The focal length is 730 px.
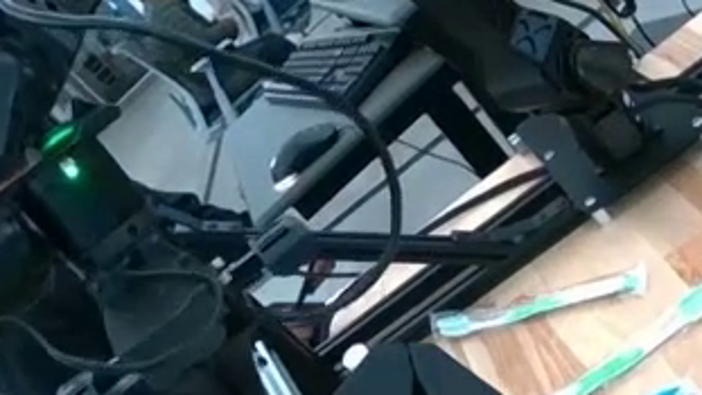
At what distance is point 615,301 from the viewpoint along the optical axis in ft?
1.855

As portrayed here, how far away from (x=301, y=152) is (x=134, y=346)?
25.93 inches

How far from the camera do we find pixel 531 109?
61.8 cm

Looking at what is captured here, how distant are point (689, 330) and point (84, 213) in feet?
1.305

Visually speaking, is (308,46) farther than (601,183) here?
Yes

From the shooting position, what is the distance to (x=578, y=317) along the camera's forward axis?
580 millimetres

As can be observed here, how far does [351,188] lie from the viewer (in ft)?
3.593

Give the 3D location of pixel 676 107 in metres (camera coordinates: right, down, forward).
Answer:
(0.274, -0.075, 0.629)

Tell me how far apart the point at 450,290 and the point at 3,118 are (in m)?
0.441

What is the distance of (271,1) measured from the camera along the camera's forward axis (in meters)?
3.833

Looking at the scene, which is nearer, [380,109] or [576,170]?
[576,170]

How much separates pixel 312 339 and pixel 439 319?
0.182m

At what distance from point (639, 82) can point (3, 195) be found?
50.4cm

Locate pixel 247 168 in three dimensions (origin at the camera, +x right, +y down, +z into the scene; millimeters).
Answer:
(-177, -48, 1252)

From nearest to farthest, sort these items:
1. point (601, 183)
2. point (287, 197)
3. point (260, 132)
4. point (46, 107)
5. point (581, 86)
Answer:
point (46, 107), point (581, 86), point (601, 183), point (287, 197), point (260, 132)

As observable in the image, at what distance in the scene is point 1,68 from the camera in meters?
0.365

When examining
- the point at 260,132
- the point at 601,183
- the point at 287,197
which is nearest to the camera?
the point at 601,183

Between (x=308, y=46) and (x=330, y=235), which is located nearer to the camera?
(x=330, y=235)

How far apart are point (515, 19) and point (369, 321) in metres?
0.330

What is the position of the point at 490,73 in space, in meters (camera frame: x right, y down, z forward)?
(0.111, -0.098, 0.596)

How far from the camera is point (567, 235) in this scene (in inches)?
26.01

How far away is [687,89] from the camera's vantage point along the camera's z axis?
0.629 m

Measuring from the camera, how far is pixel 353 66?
3.708 ft
